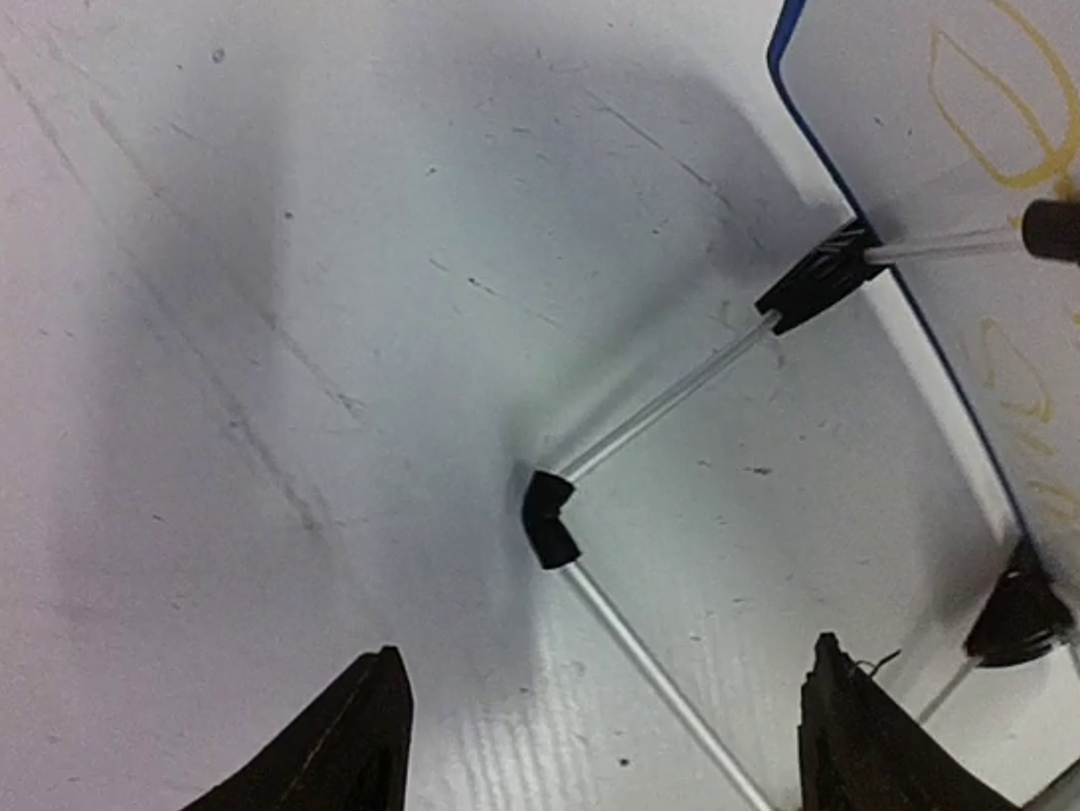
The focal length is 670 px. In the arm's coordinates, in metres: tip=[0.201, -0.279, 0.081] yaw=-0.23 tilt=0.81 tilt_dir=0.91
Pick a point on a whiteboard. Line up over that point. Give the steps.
Whiteboard: pixel (990, 48)
Spot straight below the gripper: (490, 617)
Error right in the image: about 0.058 m
Error up in the image: about 0.105 m
Image right, in the arm's axes = (cos(yaw), sin(yaw)) = (cos(-0.23), sin(-0.23)) = (0.974, -0.228)
Image up, in the arm's axes = (-sin(yaw), cos(yaw)) = (0.228, 0.974)
Move = error right * image right + error up * image up = 0.058 * (0.974, -0.228) + 0.105 * (0.228, 0.974) = (0.080, 0.089) m
Target = tip + move = (0.201, -0.279) + (0.080, 0.089) = (0.281, -0.190) m
Distance to move = sqrt(0.080^2 + 0.089^2) = 0.120 m
Lined up already (within 0.02 m)? 0.120 >= 0.02, so no
